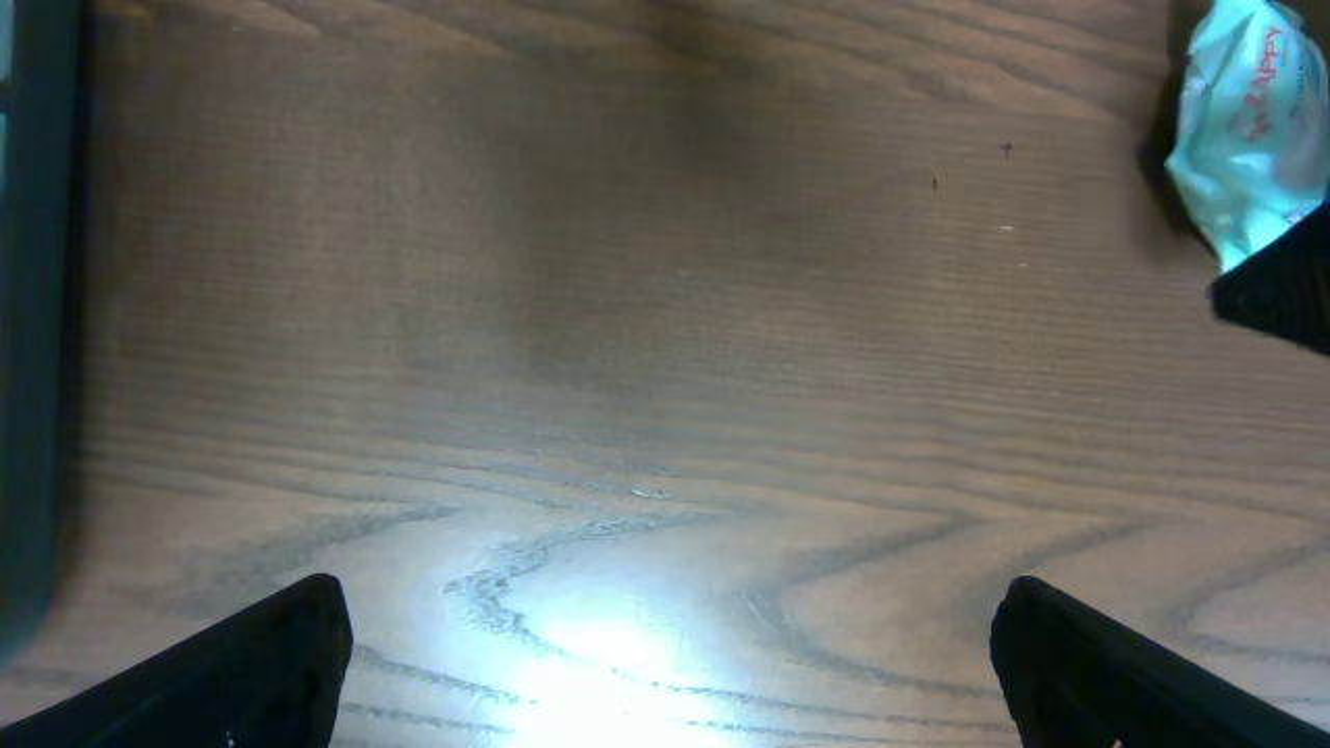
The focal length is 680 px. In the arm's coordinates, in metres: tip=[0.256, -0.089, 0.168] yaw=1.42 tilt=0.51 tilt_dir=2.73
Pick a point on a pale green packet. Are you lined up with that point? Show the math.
Pale green packet: pixel (1247, 115)
Spot straight below the gripper: (603, 473)
Error right in the picture ≈ 0.267 m
Error up in the picture ≈ 0.152 m
Picture right, in the arm's axes = (cos(yaw), sin(yaw)) = (cos(1.42), sin(1.42)) = (0.150, 0.989)
Picture up, in the arm's axes = (-sin(yaw), cos(yaw)) = (-0.989, 0.150)
Move = error right × picture right + error up × picture up = 0.267 × (0.150, 0.989) + 0.152 × (-0.989, 0.150) = (-0.110, 0.287) m
Target = tip + move = (0.256, -0.089) + (-0.110, 0.287) = (0.146, 0.198) m
Distance to move = √((-0.110)² + 0.287²) = 0.307 m
Lined up (within 0.02 m)? 0.307 ≥ 0.02, so no
